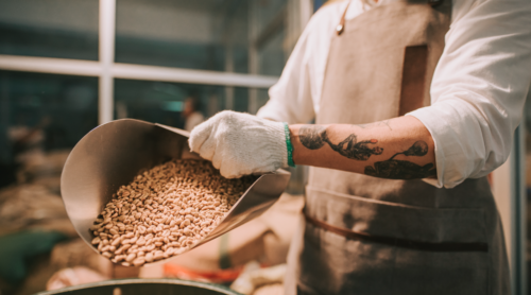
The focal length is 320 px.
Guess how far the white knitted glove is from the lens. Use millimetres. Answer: 451
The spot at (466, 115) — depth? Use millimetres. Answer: 408
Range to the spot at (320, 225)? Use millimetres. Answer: 603
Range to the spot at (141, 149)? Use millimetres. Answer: 529
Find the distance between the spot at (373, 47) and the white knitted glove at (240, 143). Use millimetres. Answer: 309
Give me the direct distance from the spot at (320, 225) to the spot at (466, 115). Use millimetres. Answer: 311
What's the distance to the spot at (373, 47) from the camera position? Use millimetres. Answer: 569
